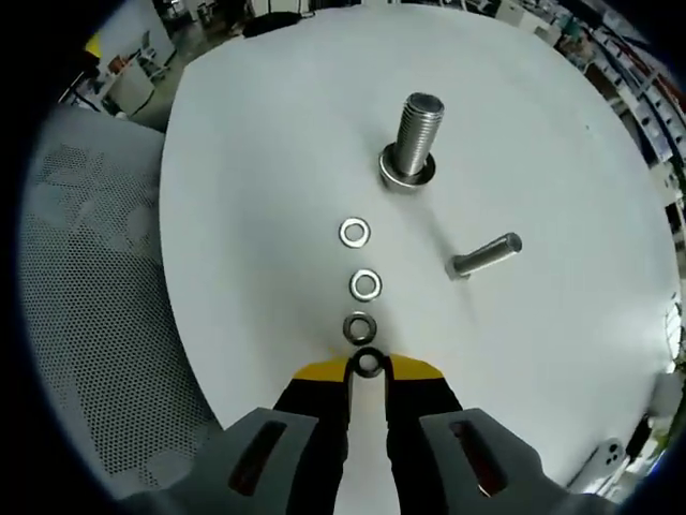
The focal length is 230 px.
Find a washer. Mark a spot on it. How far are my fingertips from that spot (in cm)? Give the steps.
Where the fingertips would meet: pixel (378, 351), depth ~ 12.8 cm
Washer: pixel (366, 297), depth ~ 13.1 cm
Forward = object depth - fingertip depth = 13.1 - 12.8 = 0.3 cm
Right of the fingertips ~ -0.8 cm
Down from the fingertips ~ -3.3 cm
Straight-line distance = sqrt(forward**2 + right**2 + down**2) = sqrt(0.3**2 + (-0.8)**2 + (-3.3)**2) = 3.4 cm
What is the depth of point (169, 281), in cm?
13.2
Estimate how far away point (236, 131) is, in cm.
16.2
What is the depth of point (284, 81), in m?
0.179
